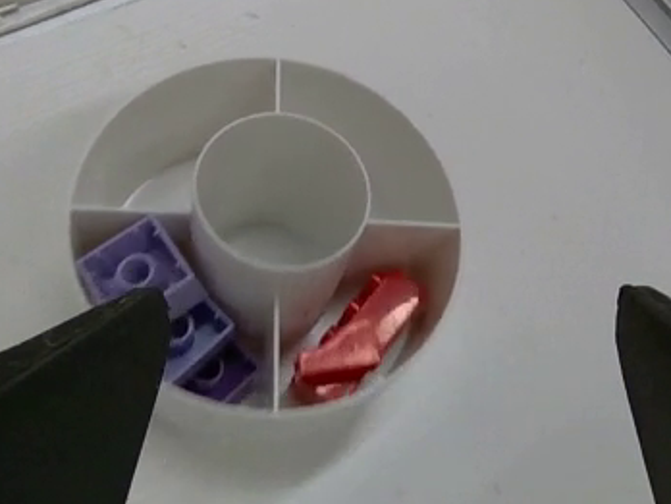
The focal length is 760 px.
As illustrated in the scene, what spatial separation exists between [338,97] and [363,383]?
122mm

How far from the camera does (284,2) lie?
449 mm

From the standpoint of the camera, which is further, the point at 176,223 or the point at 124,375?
the point at 176,223

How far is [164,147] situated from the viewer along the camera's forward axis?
329mm

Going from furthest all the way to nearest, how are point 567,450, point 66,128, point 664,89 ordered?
point 664,89
point 66,128
point 567,450

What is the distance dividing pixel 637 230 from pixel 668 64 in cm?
13.6

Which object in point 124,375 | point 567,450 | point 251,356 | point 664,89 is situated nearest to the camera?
point 124,375

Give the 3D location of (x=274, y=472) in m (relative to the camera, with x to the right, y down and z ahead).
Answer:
(-0.026, 0.098, 0.344)

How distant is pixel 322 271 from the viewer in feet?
0.866

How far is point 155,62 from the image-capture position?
16.44 inches

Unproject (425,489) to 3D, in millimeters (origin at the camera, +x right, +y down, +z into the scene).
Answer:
(42, 110, 351)

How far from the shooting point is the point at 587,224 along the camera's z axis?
1.391 feet

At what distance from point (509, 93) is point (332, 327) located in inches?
8.69

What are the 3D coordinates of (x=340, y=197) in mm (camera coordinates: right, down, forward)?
(2, -21, 297)

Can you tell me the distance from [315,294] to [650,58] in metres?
0.334

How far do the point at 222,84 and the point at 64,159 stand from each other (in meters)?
0.115

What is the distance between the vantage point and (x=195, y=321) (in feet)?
0.965

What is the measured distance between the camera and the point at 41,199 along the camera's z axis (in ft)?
1.235

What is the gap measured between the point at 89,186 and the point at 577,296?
0.256 meters

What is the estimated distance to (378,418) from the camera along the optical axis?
361 millimetres

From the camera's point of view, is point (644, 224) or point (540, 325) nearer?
point (540, 325)

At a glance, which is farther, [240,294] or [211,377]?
[211,377]

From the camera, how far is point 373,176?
1.140ft
